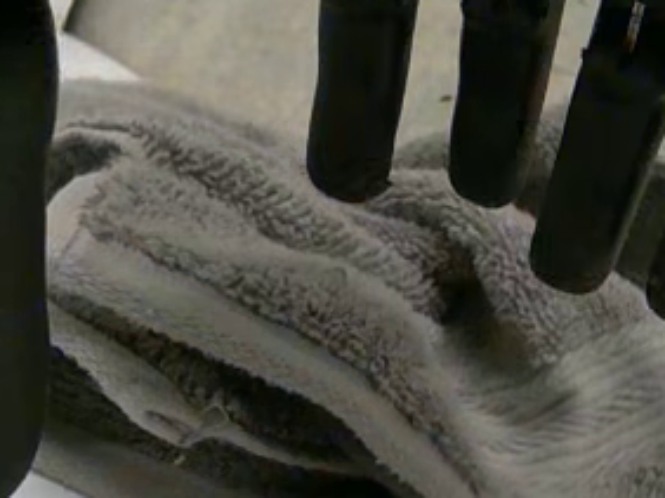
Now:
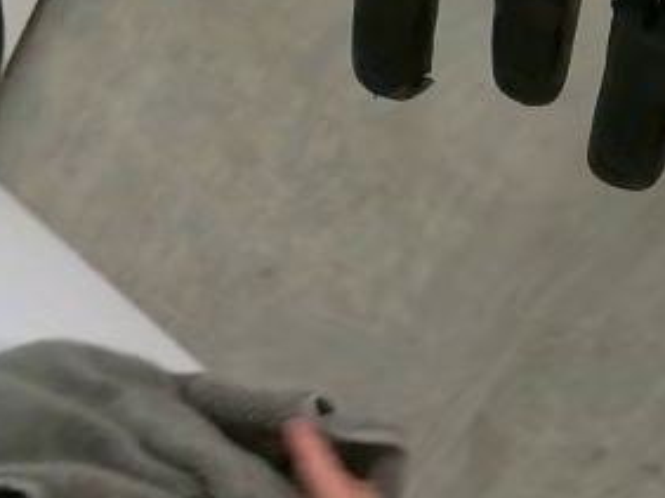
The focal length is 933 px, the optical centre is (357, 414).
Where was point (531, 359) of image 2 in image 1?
out of view
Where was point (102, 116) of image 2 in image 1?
out of view
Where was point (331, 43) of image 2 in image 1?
out of view
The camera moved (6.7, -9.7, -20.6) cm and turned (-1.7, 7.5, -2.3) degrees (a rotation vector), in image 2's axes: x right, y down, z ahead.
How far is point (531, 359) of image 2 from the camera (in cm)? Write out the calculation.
In image 1: out of view, so can't triangulate
Depth ~ 68.7 cm
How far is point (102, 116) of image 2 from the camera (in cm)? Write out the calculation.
In image 1: out of view, so can't triangulate
Depth ~ 86.4 cm
